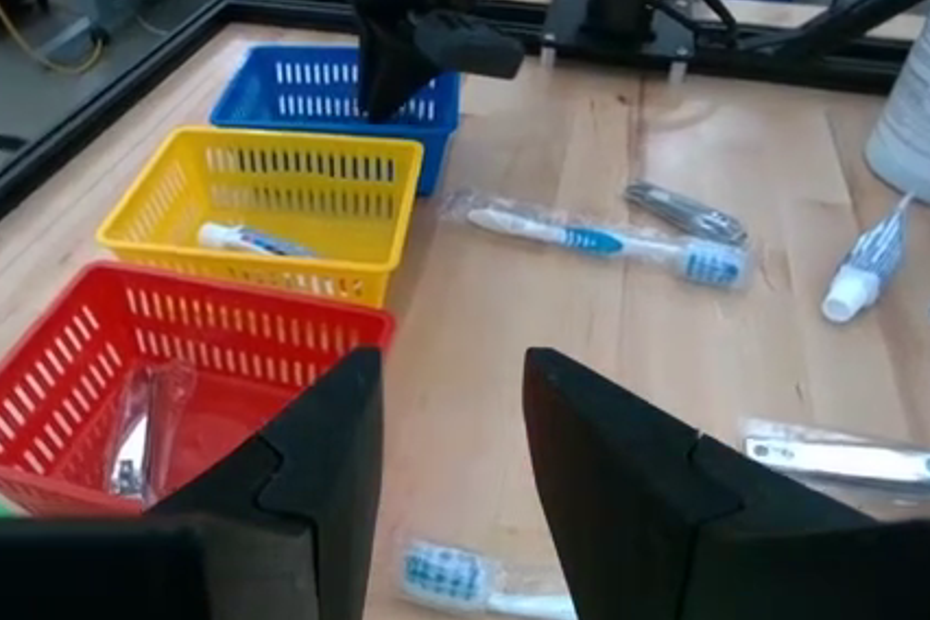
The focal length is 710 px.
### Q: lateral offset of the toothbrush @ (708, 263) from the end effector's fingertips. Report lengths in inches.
Right 6.5in

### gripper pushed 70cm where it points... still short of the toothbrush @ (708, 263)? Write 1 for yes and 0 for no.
0

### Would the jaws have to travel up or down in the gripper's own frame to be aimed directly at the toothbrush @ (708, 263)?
Down

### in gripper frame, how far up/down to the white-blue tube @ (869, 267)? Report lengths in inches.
Down 3.0in

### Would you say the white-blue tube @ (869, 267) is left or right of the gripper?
Right

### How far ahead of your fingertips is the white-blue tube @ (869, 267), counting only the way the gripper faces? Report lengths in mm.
Approximately 260mm

